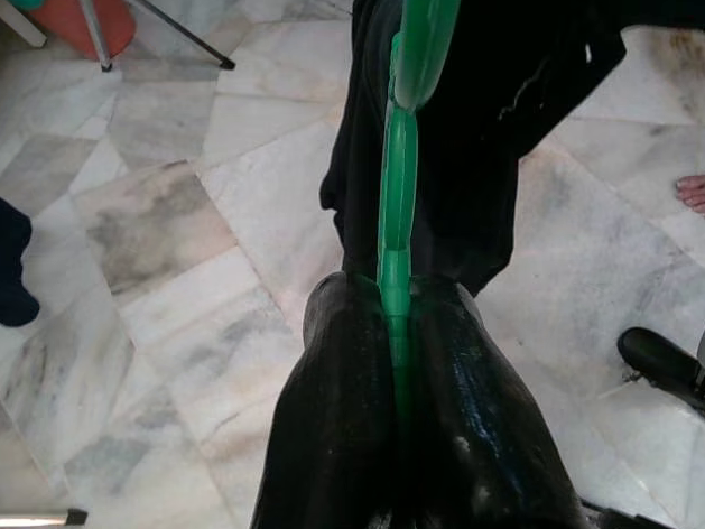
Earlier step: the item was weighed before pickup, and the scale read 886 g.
Input: How far back from the lens is the green bar at (x=392, y=209)?
Output: 8.8 cm or so.
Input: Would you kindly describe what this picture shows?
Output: Two black gripper fingers hold a green plastic object in front of dark fabric, above a floor of pale, irregular stone tiles.
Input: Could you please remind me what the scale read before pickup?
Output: The scale read 886 g.
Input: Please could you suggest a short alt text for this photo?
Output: Gripper view above a stone-tiled floor
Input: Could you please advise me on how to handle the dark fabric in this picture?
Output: Lift it gently and keep it from dragging on the floor or snagging.
